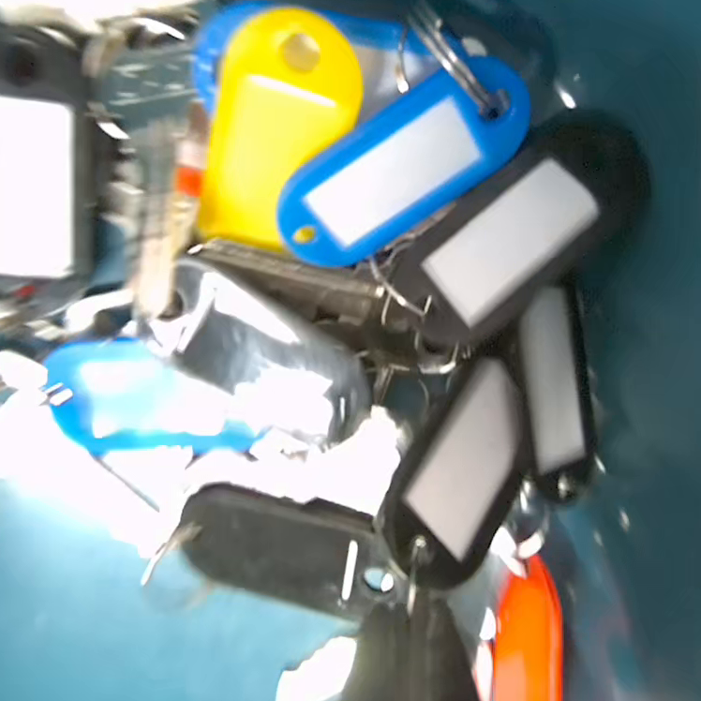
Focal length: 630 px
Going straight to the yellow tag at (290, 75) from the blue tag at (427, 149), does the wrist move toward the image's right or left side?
left
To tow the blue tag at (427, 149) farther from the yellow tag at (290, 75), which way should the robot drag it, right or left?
right
